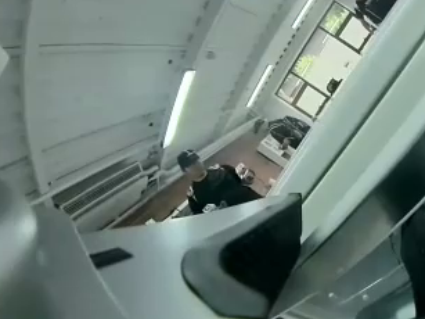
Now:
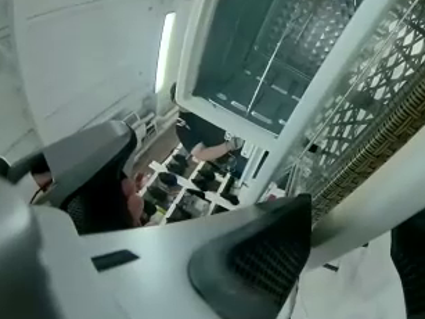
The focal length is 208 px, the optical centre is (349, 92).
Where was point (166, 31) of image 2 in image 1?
[183, 87]
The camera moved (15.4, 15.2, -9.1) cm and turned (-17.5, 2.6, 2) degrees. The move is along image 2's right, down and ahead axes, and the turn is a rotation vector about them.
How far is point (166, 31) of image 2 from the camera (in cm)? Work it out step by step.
In image 1: (183, 87)
Lens distortion: too large to triangulate
Depth ≈ 207.3 cm
